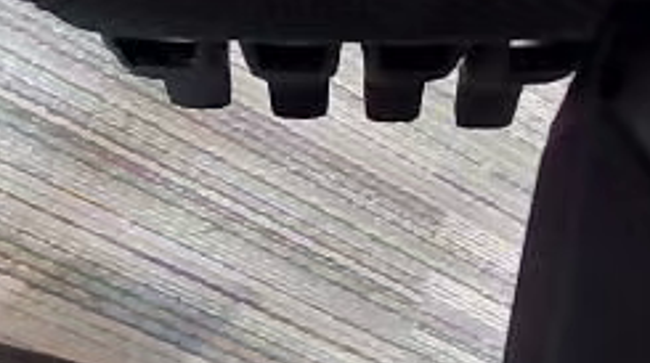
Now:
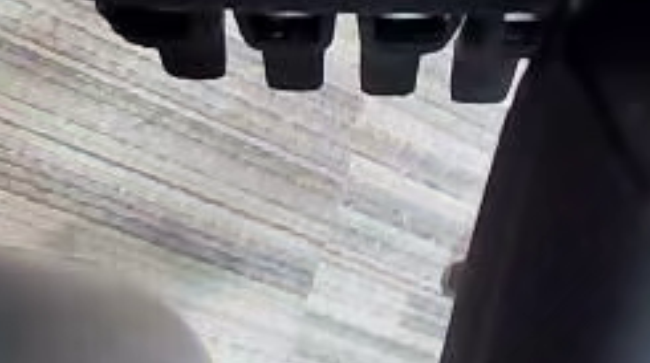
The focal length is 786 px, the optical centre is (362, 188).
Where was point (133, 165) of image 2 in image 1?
[198, 274]
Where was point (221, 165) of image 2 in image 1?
[290, 278]
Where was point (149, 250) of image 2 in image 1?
out of view
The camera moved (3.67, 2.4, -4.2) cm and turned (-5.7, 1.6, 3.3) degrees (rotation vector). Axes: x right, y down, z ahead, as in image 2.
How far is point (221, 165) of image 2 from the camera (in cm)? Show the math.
Match in image 1: (290, 278)
Lens distortion: small
Corrected for the turn = (290, 278) rotated by (5.7, -1.6, -3.3) degrees = (271, 204)
Shift in x = 271 − 221 = 50 px
Pixels from centre = 271 − 362 = -91 px
Depth = (focal length × move right − pixels from centre × move ahead) ÷ shift = (786 × 3.67 − (-91) × (-4.2)) ÷ 50 = (2884.62 − 382.2) ÷ 50 = 2502.42 ÷ 50 = 50.0 cm
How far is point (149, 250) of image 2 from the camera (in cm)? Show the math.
Match in image 1: out of view, so can't triangulate
Depth ≈ 47.2 cm
